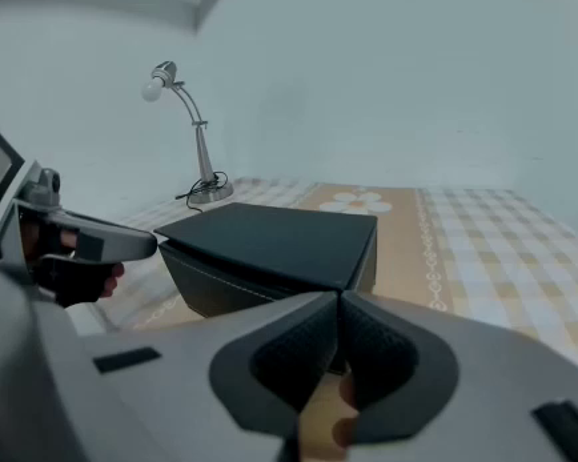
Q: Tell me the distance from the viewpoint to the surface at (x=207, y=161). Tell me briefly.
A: It's about 63.7 cm away.
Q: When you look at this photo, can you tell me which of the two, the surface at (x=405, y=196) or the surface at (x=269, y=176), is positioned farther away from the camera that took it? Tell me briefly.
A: The surface at (x=269, y=176) is further away.
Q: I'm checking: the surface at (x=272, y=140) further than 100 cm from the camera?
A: no
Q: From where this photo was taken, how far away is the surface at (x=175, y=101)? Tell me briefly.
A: Around 70.0 cm.
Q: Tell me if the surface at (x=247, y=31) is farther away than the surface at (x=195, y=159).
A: no
